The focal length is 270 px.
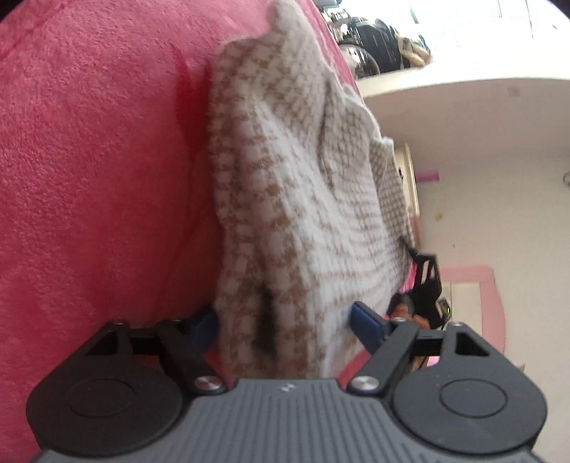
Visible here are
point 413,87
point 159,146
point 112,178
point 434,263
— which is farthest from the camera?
point 413,87

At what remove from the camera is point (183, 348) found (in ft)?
0.250

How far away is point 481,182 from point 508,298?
0.886 metres

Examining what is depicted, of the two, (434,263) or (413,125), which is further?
(413,125)

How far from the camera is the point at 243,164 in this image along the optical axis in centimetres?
12.8

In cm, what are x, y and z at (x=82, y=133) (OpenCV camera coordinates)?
(-8.6, -4.6, 8.0)

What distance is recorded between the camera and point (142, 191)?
11.0 cm

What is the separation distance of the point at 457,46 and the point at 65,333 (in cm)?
294.7

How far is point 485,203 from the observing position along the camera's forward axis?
1.503 m

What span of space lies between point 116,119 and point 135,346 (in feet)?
0.323

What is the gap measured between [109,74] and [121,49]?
19 mm

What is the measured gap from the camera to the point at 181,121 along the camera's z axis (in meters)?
0.129

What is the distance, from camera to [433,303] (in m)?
0.423

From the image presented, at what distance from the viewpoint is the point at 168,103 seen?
4.75 inches

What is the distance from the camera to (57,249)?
0.073 metres

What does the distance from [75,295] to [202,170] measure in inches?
3.73

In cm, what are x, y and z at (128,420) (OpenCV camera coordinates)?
(-3.5, 3.9, 4.2)

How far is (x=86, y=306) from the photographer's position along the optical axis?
0.270 ft

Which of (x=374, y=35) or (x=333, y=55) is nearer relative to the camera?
(x=333, y=55)

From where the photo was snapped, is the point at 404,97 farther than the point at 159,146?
Yes

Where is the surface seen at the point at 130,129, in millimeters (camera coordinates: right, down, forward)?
(-73, -54, 102)

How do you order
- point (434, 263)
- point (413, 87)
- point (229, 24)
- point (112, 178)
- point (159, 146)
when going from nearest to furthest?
point (112, 178)
point (159, 146)
point (229, 24)
point (434, 263)
point (413, 87)

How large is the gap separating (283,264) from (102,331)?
0.277ft
